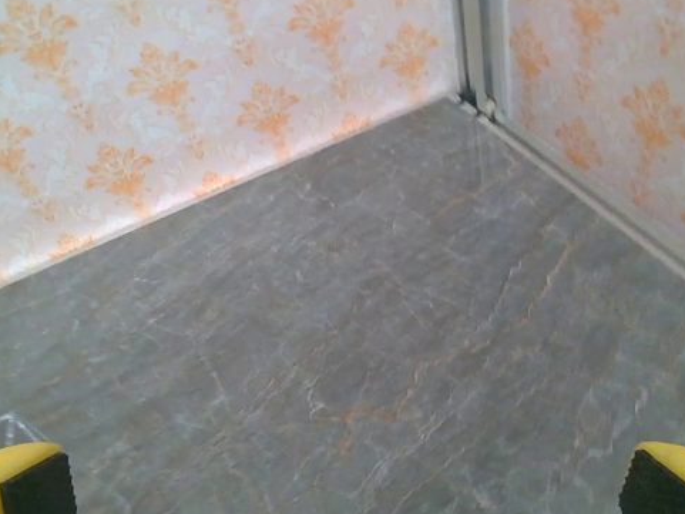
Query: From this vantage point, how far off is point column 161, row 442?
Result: 0.323 meters
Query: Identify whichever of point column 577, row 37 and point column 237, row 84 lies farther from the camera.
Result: point column 237, row 84
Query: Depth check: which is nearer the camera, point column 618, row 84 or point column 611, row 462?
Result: point column 611, row 462
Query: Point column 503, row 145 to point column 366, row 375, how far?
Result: 0.235 meters
